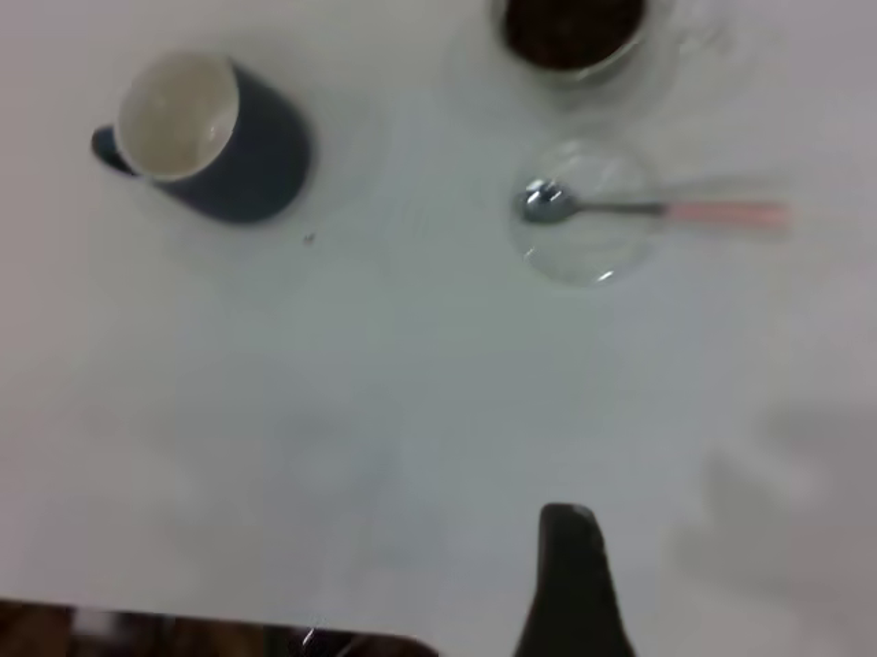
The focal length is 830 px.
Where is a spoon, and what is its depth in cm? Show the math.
Pixel: (546, 201)
Endpoints: (518, 201), (785, 206)
Size in pixels = √((785 − 518)² + (206 − 201)²) = 267 px
True size ≈ 14.6 cm
Distance from the camera = focal length × true size ÷ size in pixels = 830 × 14.6 ÷ 267 = 45.4 cm
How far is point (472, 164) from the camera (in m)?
0.510
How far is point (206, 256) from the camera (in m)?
0.553
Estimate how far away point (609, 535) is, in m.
0.455
